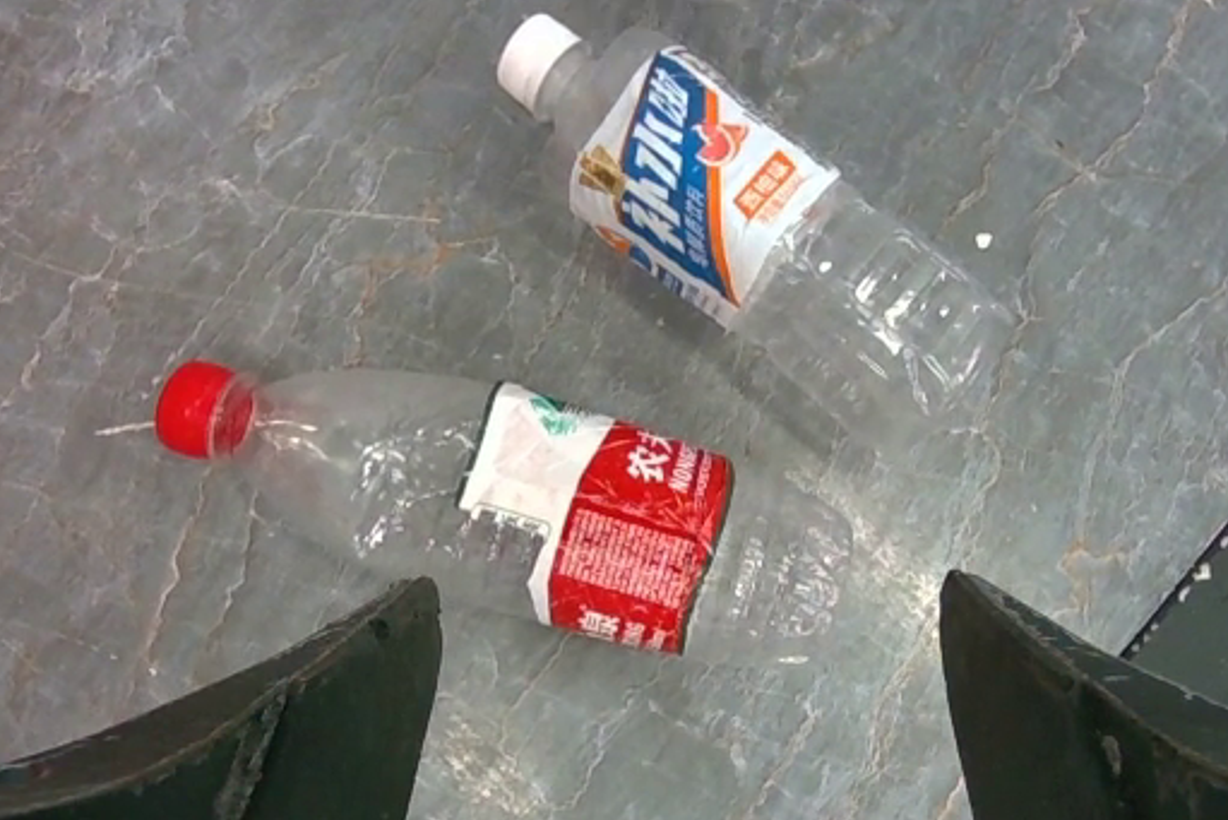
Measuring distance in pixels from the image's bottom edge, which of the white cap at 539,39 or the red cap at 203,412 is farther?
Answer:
the white cap
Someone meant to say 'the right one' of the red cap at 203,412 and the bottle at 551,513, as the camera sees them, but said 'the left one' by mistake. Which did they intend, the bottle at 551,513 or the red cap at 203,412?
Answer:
the bottle
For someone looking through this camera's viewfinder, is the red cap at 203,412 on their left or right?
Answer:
left
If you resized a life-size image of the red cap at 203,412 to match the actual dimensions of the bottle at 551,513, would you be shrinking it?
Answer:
no
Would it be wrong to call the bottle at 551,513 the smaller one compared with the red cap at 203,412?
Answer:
yes
